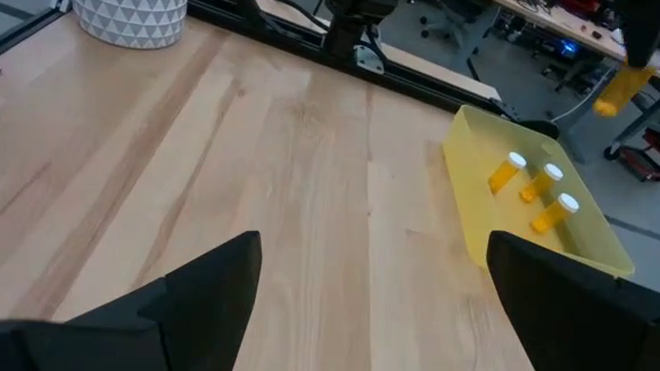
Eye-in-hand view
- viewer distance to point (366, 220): 41cm
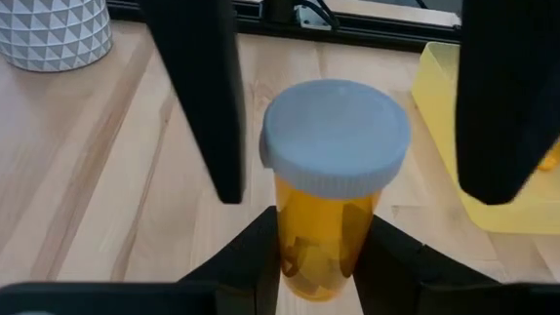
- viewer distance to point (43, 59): 36cm
